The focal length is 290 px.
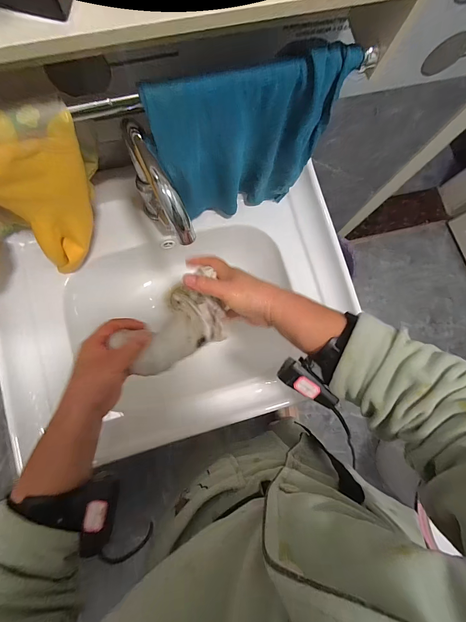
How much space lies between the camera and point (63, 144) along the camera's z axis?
316mm

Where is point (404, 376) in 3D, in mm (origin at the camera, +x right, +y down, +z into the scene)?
(162, 62, 278)

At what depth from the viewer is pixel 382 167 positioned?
0.775 m

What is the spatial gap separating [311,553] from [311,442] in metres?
0.360

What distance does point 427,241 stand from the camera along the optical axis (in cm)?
138.8

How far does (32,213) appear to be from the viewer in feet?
1.293

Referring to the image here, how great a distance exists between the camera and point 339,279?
0.546m

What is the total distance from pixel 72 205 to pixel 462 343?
162.7 centimetres

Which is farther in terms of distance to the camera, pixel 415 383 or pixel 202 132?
pixel 202 132

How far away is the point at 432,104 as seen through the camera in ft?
1.879

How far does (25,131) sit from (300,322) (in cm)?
34.3

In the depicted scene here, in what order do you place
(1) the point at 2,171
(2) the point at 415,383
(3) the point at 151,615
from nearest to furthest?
(3) the point at 151,615 → (2) the point at 415,383 → (1) the point at 2,171

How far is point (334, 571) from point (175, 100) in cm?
41.9

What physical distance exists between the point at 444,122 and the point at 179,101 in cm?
63.8

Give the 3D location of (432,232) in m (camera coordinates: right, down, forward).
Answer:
(0.936, -0.367, 1.380)

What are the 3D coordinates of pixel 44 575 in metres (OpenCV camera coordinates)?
(-0.178, 0.250, 0.278)

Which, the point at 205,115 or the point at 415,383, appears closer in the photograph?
the point at 415,383

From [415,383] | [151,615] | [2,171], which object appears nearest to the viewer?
[151,615]

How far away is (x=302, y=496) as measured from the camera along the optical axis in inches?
8.94

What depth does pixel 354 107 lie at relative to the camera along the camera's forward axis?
0.533 meters

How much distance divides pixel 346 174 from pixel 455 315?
39.75 inches

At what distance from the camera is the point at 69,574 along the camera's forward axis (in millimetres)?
295
